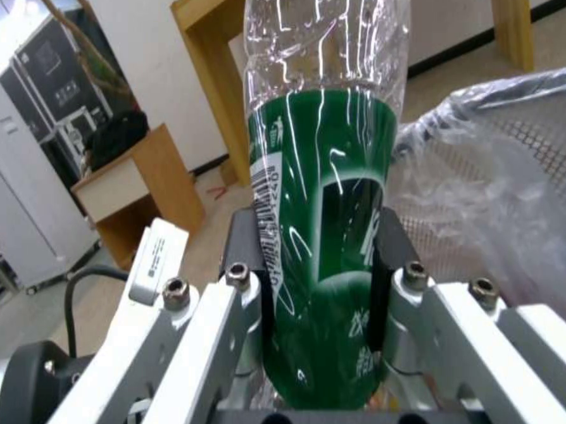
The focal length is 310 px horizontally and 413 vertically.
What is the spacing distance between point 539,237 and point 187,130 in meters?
2.208

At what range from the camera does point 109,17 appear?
2.016 meters

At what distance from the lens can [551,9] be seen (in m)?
1.456

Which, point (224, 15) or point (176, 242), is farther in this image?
point (224, 15)

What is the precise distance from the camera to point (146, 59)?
2.053 meters

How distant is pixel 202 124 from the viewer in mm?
2116

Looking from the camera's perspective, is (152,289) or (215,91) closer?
(152,289)

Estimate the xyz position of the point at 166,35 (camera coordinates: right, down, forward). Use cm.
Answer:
(-74.1, -84.4, 195.2)

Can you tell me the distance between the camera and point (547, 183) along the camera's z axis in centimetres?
15.4

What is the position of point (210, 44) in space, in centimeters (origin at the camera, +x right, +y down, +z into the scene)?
(-37.6, -65.2, 159.2)

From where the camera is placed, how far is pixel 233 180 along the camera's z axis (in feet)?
5.965

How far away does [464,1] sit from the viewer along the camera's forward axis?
1.530 metres

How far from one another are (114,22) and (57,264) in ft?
4.221

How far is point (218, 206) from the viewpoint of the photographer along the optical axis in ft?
5.518

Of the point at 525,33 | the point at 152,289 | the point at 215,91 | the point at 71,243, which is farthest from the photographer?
the point at 71,243

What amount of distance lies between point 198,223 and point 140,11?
115.0 cm

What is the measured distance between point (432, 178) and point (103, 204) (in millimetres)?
1498

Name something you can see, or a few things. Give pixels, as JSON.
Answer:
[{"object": "bottle", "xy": [323, 222]}]
